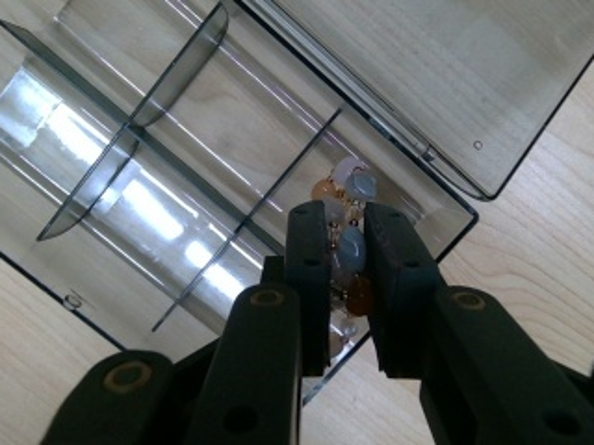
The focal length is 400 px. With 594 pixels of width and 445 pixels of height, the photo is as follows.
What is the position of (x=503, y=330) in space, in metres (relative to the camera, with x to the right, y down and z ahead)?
(0.033, 0.017, 0.063)

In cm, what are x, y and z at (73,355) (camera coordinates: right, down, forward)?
(-10.9, 6.5, 20.0)

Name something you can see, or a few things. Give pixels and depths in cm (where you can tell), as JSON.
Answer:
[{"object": "beaded bracelet", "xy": [346, 251]}, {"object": "dividers", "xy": [270, 197], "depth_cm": 18.3}]

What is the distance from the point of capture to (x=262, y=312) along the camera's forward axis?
0.231 feet

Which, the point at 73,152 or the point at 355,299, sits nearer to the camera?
the point at 355,299

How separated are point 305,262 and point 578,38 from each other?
175mm

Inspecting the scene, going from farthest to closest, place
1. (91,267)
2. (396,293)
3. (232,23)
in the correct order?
(91,267) > (232,23) > (396,293)

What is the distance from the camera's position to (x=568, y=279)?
186 millimetres

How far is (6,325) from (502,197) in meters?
0.24

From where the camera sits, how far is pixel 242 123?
0.18 meters

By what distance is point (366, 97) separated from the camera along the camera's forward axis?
0.577 ft

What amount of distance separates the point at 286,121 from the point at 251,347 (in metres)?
0.13

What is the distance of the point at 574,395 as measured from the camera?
0.161 feet

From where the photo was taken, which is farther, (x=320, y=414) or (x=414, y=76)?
(x=320, y=414)

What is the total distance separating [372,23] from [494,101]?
0.06 meters

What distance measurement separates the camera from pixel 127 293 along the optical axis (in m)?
0.19

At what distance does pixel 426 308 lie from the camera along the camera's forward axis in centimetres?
7.6

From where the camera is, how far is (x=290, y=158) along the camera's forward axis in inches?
7.08
